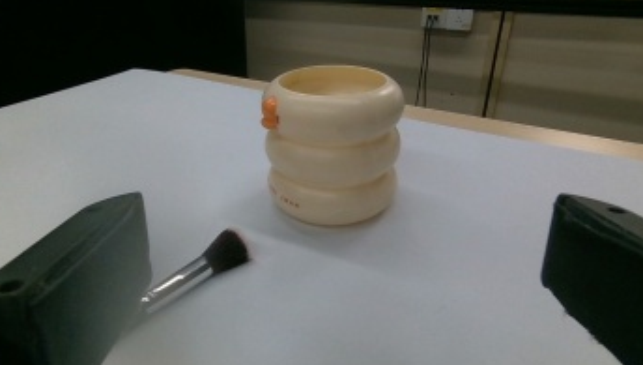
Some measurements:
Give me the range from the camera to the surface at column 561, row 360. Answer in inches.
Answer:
around 8.0 inches
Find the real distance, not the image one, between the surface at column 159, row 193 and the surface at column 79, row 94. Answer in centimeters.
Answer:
around 35.9 centimeters
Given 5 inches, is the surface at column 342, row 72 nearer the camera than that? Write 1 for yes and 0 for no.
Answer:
0
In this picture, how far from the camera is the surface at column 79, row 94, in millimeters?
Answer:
around 590 millimeters
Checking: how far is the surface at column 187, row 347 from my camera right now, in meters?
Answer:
around 0.212 meters
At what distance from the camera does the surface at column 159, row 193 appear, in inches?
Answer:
around 13.6 inches
